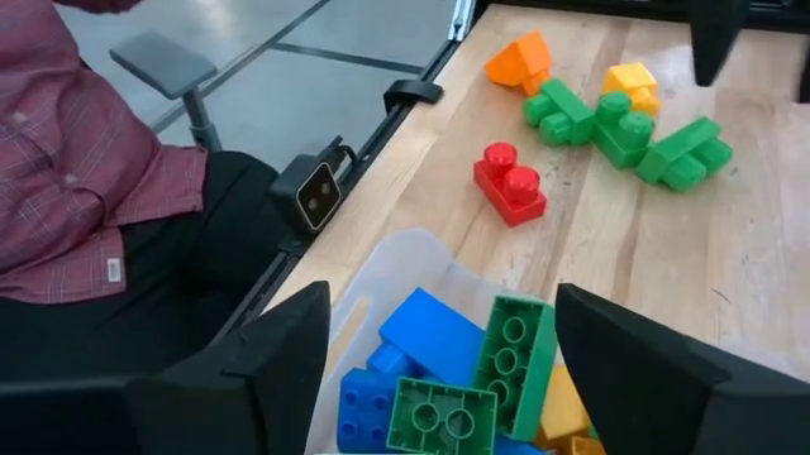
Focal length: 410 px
To bring the yellow brick at 563,421 to the middle of the view, should the viewport pan right or left?
Answer:
right
Relative to the gripper in the camera image, which side does the green brick at 519,351 leave unoccupied, right or left?
Answer:
left
Between the blue brick at 367,386 and the yellow brick at 563,421, which would min() with key set to pixel x return, the yellow brick at 563,421 or the blue brick at 367,386?
Answer:
the blue brick
If the arm swaps the places of the blue brick at 367,386 and the green brick at 519,351, which way does the blue brick at 367,386 travel in the image, left or right?
Answer:
right
